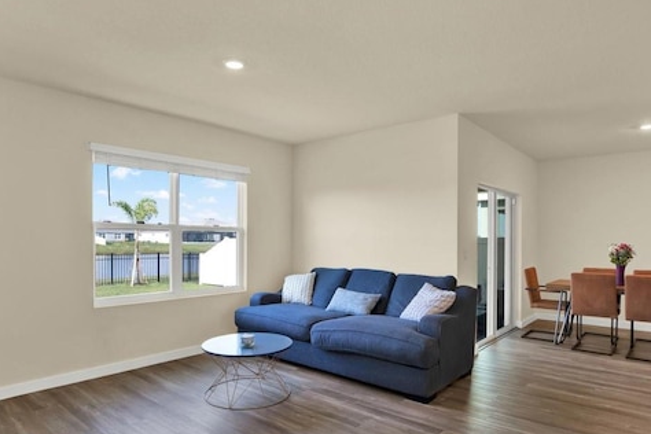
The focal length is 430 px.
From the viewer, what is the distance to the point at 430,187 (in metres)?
4.51

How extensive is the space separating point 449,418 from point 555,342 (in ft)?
9.46

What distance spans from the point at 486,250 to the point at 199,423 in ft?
13.5

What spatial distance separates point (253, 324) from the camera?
4514 millimetres

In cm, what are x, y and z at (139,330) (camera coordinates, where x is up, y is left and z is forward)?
(-113, 184, 423)

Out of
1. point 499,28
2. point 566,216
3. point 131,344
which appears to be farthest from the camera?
point 566,216

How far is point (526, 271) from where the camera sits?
18.4 ft

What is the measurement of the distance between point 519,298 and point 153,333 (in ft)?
16.2

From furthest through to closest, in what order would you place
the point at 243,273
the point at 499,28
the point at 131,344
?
the point at 243,273 > the point at 131,344 > the point at 499,28

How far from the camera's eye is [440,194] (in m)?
4.43

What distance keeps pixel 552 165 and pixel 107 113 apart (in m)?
6.28

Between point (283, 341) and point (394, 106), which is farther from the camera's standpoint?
point (394, 106)

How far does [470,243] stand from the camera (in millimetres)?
4610

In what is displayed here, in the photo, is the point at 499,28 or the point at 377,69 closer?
the point at 499,28

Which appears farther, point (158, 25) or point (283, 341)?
point (283, 341)

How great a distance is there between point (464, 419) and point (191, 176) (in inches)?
143

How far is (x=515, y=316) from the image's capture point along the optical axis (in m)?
6.12

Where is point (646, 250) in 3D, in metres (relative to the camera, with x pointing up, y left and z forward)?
(-0.49, -4.57, 6.01)

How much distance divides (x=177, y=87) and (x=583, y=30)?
9.93 feet

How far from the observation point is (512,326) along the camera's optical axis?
239 inches

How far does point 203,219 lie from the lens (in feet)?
16.2

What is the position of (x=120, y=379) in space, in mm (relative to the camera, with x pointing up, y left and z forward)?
(-1464, 1839, 3811)

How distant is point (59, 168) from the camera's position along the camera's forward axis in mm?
3784
